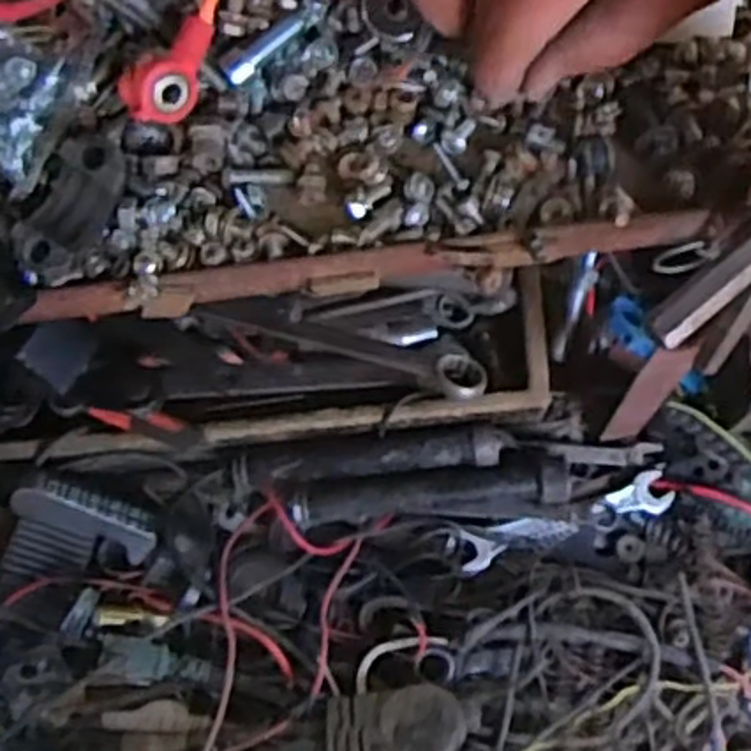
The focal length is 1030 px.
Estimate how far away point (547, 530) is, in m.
0.67
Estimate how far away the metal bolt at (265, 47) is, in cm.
31.4
